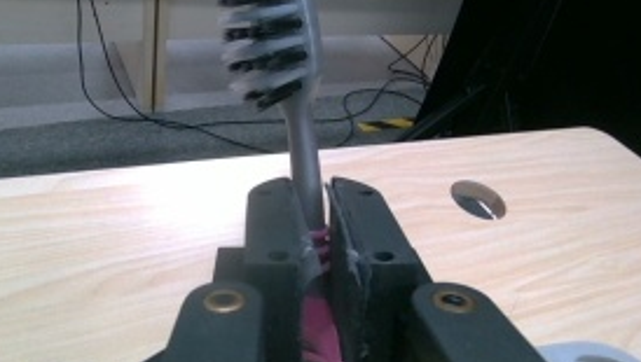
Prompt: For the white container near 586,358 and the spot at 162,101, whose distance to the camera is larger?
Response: the spot at 162,101

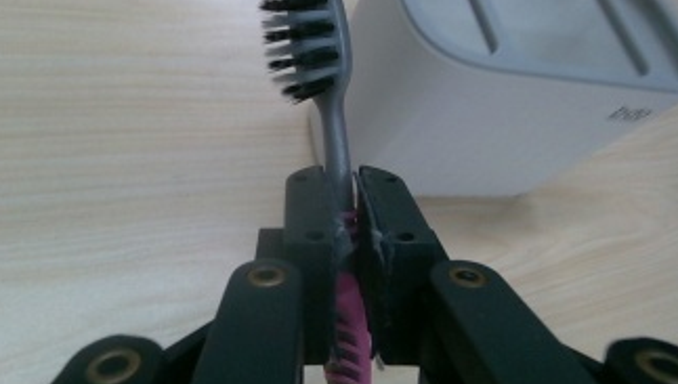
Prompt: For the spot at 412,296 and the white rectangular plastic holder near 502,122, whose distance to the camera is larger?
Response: the white rectangular plastic holder near 502,122

